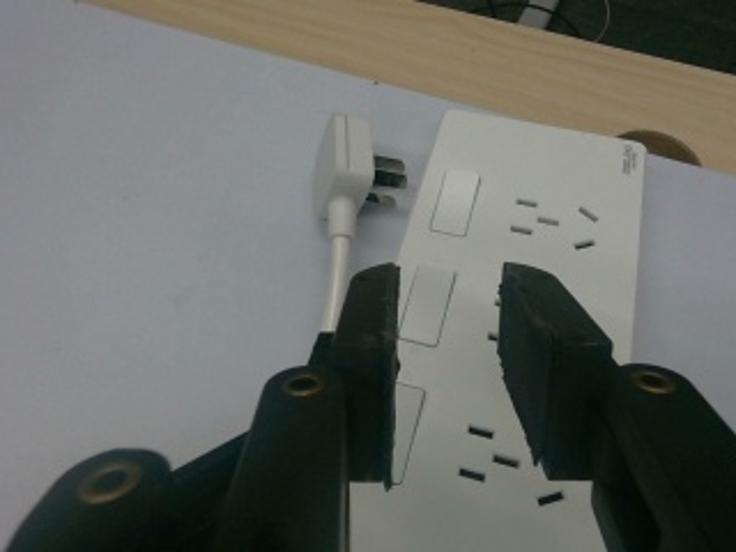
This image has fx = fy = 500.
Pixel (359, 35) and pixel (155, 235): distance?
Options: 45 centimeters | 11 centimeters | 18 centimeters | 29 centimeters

18 centimeters

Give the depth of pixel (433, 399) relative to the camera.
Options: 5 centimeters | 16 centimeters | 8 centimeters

16 centimeters

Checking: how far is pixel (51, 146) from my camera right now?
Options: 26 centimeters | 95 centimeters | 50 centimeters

26 centimeters

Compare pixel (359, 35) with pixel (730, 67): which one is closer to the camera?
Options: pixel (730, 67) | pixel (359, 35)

pixel (359, 35)

